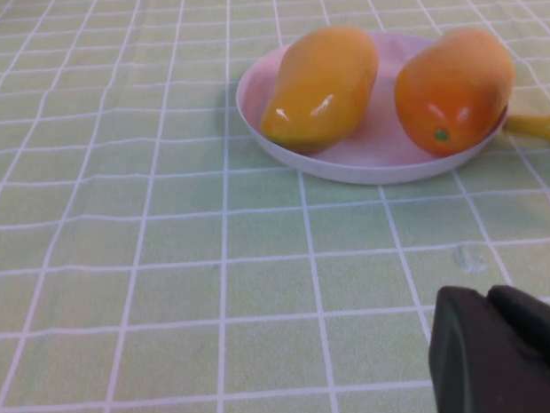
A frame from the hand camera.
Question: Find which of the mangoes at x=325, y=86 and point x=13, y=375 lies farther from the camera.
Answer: The mangoes at x=325, y=86.

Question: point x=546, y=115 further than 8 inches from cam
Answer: Yes.

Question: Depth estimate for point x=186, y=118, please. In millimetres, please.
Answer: 406 millimetres.

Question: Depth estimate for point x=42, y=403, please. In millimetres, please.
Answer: 236 millimetres.

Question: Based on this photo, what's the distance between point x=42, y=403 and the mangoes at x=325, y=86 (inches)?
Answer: 9.0 inches.

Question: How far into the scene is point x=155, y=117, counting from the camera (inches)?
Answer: 16.1 inches.

